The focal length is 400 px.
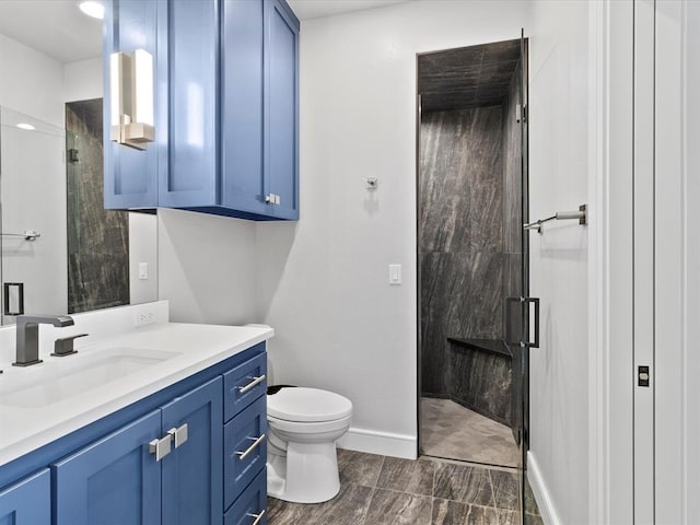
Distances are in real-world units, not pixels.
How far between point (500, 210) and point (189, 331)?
102 inches

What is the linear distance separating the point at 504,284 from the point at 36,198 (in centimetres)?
295

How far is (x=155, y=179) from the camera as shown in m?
1.77

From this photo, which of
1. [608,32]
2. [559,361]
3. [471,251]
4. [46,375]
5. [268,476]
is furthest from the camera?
[471,251]

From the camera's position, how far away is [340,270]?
2.51 m

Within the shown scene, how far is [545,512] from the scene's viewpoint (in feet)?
5.73

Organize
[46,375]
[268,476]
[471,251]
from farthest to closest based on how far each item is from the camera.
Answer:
[471,251]
[268,476]
[46,375]

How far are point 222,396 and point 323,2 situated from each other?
88.7 inches

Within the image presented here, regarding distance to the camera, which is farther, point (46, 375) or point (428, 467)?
point (428, 467)

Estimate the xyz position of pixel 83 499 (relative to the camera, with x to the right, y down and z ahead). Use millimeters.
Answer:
(-586, 521, 877)

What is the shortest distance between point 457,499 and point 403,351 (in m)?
0.79

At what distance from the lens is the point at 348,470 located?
2.23 meters

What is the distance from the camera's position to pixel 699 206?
939 millimetres

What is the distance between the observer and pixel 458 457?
94.4 inches

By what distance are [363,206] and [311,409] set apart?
3.96 ft

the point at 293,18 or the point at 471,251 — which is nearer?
the point at 293,18

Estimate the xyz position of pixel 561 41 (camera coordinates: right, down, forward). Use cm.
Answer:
(83, -87, 156)

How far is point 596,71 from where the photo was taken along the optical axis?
105 centimetres

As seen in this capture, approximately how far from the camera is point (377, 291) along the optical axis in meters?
2.44

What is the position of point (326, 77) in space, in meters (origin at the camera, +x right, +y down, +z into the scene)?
(-0.15, -1.17, 2.51)

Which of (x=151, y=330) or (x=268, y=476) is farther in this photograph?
(x=268, y=476)

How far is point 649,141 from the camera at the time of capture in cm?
98

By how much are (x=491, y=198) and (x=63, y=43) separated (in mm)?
2904
